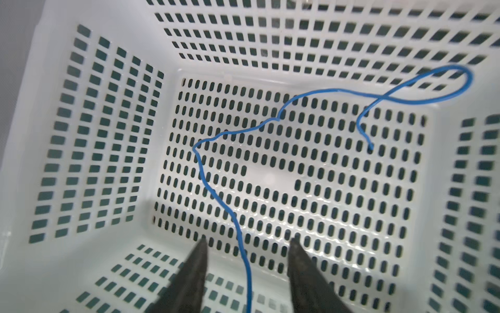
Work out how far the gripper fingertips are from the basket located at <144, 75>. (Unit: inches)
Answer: ~7 inches
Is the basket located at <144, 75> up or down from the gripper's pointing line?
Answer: up
